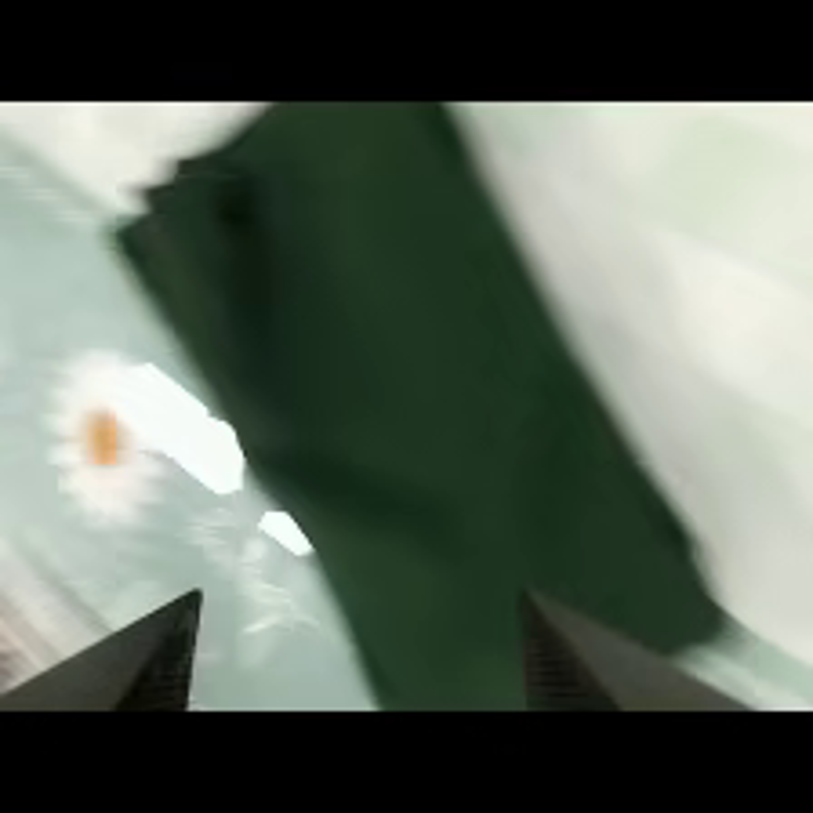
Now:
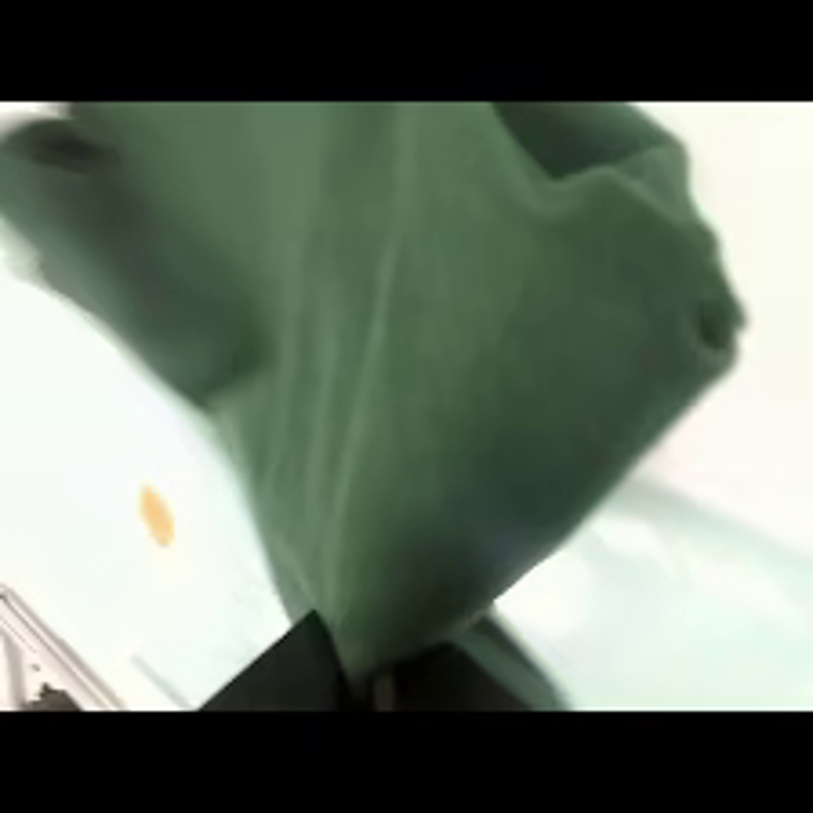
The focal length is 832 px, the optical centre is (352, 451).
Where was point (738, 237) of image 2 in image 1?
[586, 325]
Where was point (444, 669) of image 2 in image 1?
on the gripper
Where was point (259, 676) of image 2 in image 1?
on the gripper
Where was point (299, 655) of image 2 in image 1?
on the gripper
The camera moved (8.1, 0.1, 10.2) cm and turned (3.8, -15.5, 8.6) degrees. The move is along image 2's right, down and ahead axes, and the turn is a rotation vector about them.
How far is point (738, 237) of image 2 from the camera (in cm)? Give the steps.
Match in image 1: (586, 325)
Lens distortion: small
Corrected for the turn = (586, 325) rotated by (-3.8, 15.5, -8.6) degrees = (830, 314)
Shift in x = 830 - 738 = 92 px
Pixels from centre = 830 - 352 = 478 px
Depth = (focal length * move right - pixels from centre * move ahead) / shift = (832 * 8.1 - 478 * 10.2) / 92 = (6739.2 - 4875.6) / 92 = 1863.6 / 92 = 20.3 cm
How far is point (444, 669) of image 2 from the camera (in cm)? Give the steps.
Match in image 1: it moves with the camera, so can't triangulate
Estimated depth: about 14.8 cm
